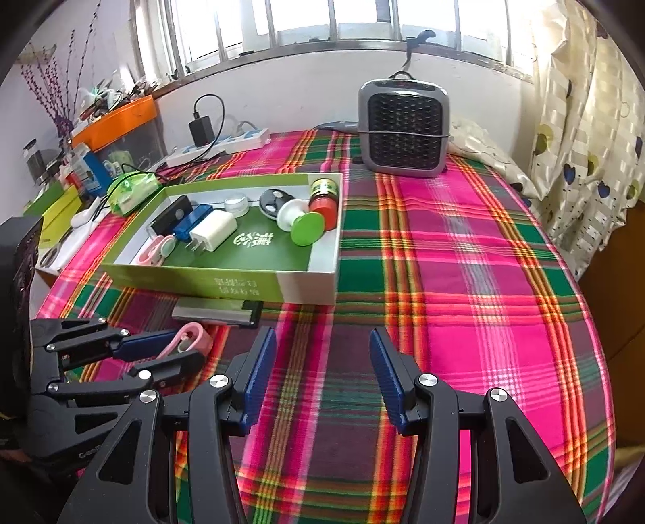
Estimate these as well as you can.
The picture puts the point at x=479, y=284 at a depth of 176 mm.
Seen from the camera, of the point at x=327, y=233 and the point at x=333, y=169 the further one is the point at x=333, y=169.
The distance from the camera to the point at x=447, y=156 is 362 mm.
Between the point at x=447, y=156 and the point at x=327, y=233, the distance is 302 mm.
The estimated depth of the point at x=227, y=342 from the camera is 167 mm.
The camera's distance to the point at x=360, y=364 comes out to 147 mm.
